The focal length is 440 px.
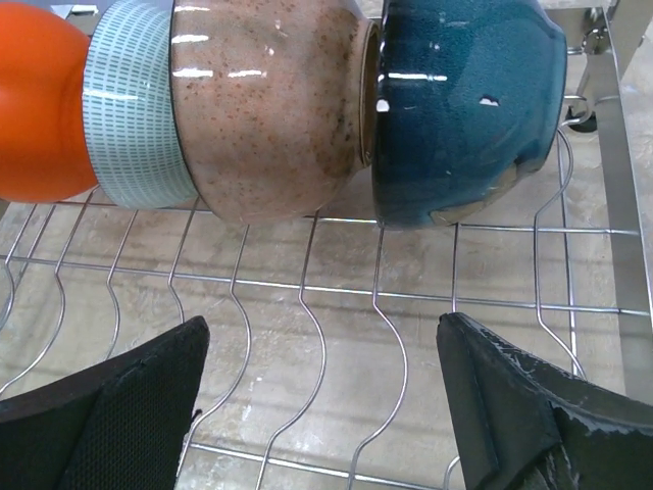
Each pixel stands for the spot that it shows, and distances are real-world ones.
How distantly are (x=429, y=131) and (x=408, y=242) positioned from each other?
131mm

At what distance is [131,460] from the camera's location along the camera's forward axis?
9.4 cm

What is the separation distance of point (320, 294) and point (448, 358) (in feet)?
0.477

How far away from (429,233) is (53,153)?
0.217 meters

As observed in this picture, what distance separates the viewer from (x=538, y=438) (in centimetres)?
7.4

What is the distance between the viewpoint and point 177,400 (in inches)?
4.73

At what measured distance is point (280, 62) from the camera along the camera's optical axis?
161 millimetres

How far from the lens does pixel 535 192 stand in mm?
269

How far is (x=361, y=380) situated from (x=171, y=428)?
143 millimetres

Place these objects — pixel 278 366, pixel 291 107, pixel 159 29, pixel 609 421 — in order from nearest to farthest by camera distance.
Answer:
pixel 609 421 < pixel 291 107 < pixel 159 29 < pixel 278 366

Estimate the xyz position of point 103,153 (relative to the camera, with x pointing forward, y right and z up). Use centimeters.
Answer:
(20.8, -10.3, 4.2)

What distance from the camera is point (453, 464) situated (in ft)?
0.697

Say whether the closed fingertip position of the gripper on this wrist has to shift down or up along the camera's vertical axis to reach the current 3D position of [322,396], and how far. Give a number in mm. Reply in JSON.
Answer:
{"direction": "down", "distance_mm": 58}

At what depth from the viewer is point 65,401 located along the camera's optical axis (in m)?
0.080

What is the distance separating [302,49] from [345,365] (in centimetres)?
16.7

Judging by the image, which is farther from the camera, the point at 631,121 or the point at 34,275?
the point at 34,275

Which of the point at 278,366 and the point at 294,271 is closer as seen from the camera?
the point at 278,366

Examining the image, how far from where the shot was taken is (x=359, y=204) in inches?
11.61

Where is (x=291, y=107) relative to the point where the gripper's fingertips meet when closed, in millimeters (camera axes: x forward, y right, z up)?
(17, -14, 78)

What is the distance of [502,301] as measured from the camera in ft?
0.798

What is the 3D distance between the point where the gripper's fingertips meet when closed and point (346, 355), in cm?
11.0

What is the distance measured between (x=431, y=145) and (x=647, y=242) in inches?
6.89

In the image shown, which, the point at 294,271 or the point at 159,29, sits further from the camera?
the point at 294,271

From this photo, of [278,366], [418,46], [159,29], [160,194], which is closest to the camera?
[418,46]

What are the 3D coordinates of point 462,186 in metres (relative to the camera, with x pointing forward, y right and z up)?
(0.163, 0.052, 0.022)

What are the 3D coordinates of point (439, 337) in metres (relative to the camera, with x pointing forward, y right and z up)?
(0.147, 0.039, -0.031)

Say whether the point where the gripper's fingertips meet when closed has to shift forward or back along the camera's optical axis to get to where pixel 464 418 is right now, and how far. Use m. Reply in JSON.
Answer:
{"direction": "back", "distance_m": 0.032}
